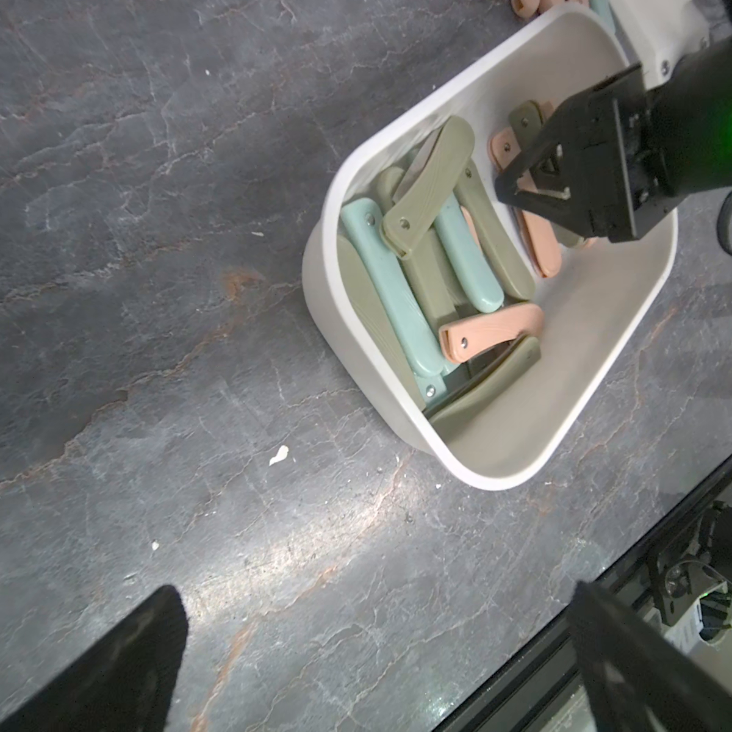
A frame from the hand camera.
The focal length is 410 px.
Prompt: Tell me the horizontal and vertical moves to align the end effector with the pink knife at [538, 246]. A rough figure will do. Answer in a sentence.
Response: The offset is 0.12 meters right and 0.03 meters up.

Prompt: In the direction the fingers point, how far is the pink knife at [538, 246] ahead of the jaws? A rough figure will do. Answer in a sentence.
Response: The pink knife at [538, 246] is 0.24 meters ahead.

Prompt: The storage box at [504, 443] is on the left or the right of the end effector? Tell me briefly.
Response: Going by the photo, right.

Prompt: Forward distance along the gripper's pointing direction, fingertips to the storage box at [504, 443]? A rough figure will do. Tell me briefly.
Response: 0.12 meters forward.

